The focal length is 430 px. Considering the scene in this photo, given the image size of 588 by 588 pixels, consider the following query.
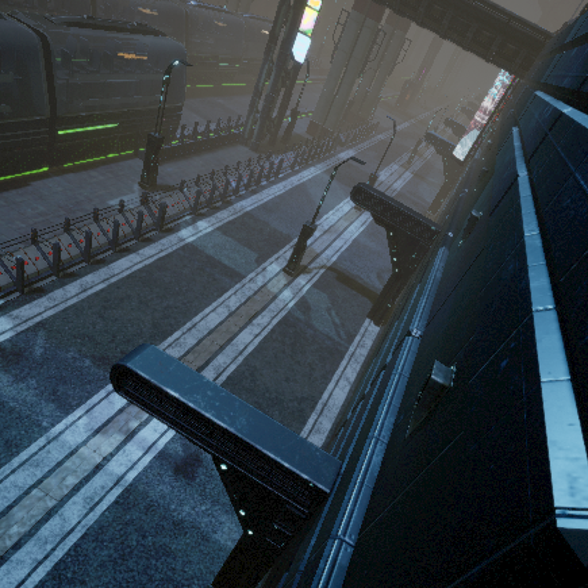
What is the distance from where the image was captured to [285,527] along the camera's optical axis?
21.0 ft

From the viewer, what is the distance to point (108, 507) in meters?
9.34

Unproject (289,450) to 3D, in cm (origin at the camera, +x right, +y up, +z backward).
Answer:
(-4, -224, -605)

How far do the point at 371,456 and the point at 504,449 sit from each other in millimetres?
3552

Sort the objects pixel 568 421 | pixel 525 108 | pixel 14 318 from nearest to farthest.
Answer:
1. pixel 568 421
2. pixel 525 108
3. pixel 14 318

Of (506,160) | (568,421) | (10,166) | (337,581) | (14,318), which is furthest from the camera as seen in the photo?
(10,166)

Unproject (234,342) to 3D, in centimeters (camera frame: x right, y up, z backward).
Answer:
(-194, -167, -1463)

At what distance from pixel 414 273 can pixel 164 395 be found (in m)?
12.4

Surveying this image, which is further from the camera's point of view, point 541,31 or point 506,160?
point 541,31

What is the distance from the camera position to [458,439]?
10.2 ft

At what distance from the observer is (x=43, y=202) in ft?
55.6

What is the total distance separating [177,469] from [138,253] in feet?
28.9

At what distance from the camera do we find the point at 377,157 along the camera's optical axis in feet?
130

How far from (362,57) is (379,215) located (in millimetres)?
21853

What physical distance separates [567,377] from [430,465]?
1.78m

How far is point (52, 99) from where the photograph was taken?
17.4m

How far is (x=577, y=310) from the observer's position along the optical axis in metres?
2.01

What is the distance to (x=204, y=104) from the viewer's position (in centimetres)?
3617

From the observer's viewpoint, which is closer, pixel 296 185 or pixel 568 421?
pixel 568 421

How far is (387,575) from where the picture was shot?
9.60 feet

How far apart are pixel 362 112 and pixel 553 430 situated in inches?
1850

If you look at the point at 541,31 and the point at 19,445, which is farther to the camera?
the point at 541,31

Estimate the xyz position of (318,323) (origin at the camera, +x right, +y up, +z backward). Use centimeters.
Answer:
(102, -122, -1702)
